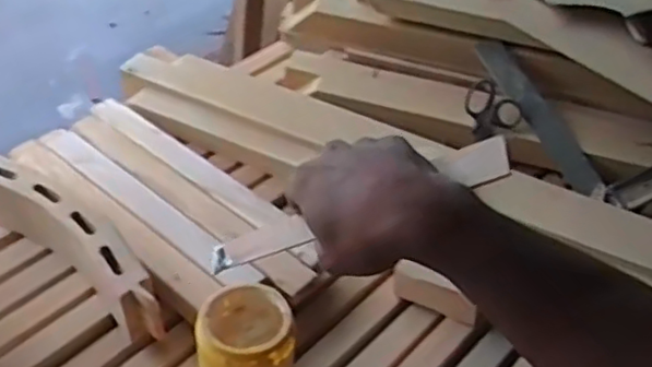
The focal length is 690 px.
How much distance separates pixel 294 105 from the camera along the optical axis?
3.403ft

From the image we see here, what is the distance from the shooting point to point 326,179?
1.443ft

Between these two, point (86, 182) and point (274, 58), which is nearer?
point (86, 182)

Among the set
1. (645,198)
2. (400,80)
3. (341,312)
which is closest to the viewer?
(341,312)

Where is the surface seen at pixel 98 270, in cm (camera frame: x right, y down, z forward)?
(-24.8, 9.6, 74.2)

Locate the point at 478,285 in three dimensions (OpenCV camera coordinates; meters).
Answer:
(0.094, 0.064, 0.421)

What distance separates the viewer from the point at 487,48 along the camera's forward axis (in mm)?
1093

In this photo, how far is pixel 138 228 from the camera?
832 millimetres

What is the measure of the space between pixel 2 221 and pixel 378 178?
0.61m

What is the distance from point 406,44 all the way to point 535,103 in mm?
233

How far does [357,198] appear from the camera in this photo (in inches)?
16.35

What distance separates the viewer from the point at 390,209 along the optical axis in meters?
0.41

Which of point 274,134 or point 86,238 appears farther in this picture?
point 274,134

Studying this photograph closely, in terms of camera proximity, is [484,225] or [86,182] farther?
[86,182]

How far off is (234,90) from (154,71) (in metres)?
0.12

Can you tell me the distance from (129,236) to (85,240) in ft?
0.23

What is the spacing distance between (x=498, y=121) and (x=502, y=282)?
0.64 m

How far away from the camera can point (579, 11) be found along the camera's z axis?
106.9 cm

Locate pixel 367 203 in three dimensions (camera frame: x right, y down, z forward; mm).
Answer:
(25, 13, 412)

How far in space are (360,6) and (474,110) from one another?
0.27 metres

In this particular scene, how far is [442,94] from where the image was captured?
1075 mm

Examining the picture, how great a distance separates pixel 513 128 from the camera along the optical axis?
1.01 meters

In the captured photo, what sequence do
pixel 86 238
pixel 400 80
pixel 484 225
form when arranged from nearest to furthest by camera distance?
pixel 484 225 < pixel 86 238 < pixel 400 80
